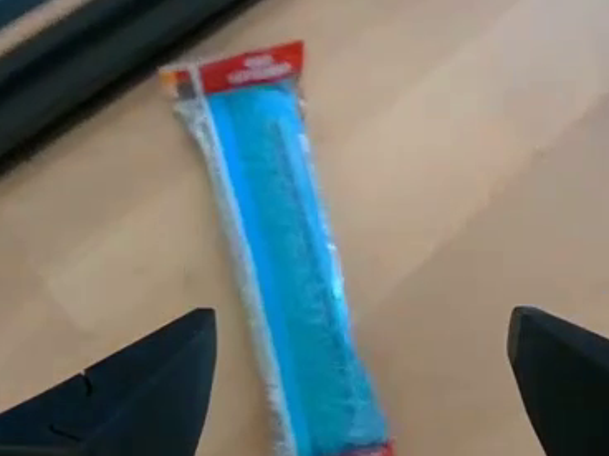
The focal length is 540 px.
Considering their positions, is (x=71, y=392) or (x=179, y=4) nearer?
(x=71, y=392)

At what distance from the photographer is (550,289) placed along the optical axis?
0.178 meters

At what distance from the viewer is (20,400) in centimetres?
14.2

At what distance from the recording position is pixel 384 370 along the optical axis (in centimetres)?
16.3

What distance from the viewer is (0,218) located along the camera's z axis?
148mm

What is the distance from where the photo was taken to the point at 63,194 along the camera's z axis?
0.153 m

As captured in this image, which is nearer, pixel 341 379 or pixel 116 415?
pixel 116 415

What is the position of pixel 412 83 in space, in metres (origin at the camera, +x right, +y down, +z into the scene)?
(0.036, -0.048, 0.180)

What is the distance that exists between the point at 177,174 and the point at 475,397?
115 mm

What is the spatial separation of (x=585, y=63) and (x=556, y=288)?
8.3 cm

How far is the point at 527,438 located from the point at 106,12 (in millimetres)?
179

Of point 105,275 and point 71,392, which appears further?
point 105,275

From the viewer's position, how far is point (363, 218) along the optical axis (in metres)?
0.169

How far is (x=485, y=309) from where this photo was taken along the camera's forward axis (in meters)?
0.172

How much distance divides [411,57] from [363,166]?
0.043 meters

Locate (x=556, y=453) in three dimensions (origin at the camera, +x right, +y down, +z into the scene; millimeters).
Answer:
(41, 37, 87)

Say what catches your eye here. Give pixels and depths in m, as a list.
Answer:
- black frame rail [12,91]: 0.141 m
- blue granola bar [292,283]: 0.142 m

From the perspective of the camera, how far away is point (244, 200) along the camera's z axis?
146mm
